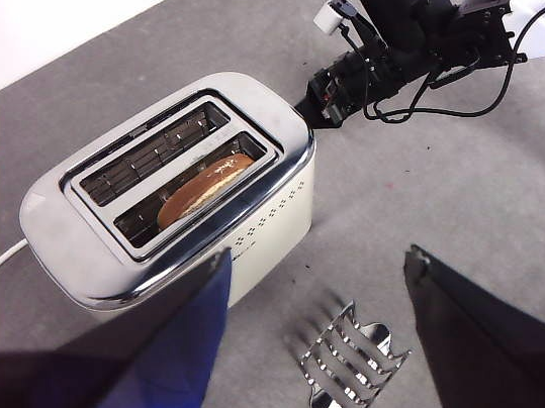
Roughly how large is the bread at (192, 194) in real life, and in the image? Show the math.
Physical span ≈ 9.7 cm
Opposite edges: (158, 221), (245, 155)
Span in pixels = √((245 − 158)² + (221 − 155)²) = 109 px
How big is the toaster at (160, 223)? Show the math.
Physical span ≈ 24.5 cm
Opposite edges: (60, 288), (309, 129)
Span in pixels = √((309 − 60)² + (288 − 129)²) = 295 px
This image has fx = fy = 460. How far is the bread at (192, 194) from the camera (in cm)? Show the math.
Distance = focal length × physical span / span in pixels = 460 × 9.7 / 109 = 40.9 cm
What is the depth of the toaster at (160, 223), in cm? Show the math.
Distance = focal length × physical span / span in pixels = 460 × 24.5 / 295 = 38.2 cm
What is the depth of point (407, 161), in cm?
64.7
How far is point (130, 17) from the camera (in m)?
0.793
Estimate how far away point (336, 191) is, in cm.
61.5
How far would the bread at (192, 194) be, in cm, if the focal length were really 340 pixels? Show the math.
Distance = focal length × physical span / span in pixels = 340 × 9.7 / 109 = 30.3 cm
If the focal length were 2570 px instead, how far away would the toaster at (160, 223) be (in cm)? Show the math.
Distance = focal length × physical span / span in pixels = 2570 × 24.5 / 295 = 213.4 cm
